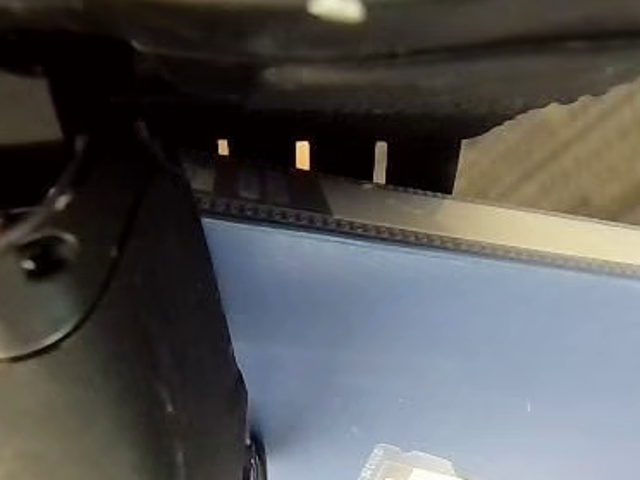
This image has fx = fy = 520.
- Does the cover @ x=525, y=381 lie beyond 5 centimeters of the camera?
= yep
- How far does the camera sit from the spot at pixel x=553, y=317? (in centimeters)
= 8.7
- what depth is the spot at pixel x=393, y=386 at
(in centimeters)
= 9.1
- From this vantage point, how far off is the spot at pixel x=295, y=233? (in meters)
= 0.076
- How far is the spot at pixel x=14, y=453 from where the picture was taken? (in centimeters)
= 4.9
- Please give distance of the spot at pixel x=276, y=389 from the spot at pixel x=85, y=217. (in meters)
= 0.052
